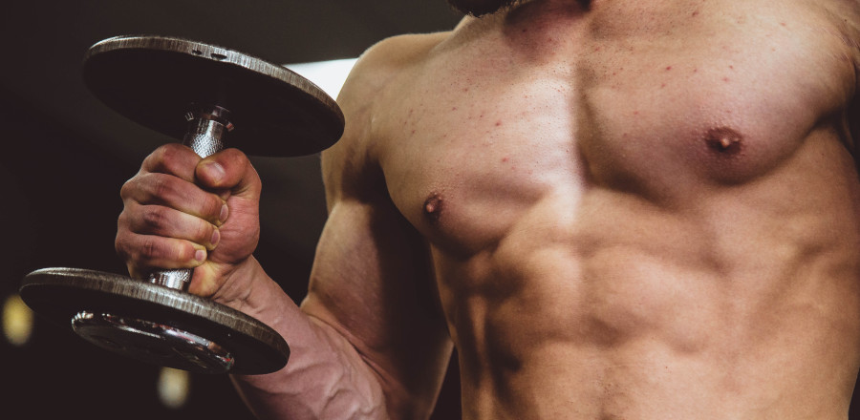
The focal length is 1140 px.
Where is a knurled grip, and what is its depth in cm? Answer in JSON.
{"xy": [204, 146], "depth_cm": 83.2}
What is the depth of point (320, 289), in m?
1.100
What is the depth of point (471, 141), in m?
0.935
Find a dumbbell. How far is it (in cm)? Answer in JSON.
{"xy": [203, 125], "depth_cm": 83.8}
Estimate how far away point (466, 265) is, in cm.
93.5
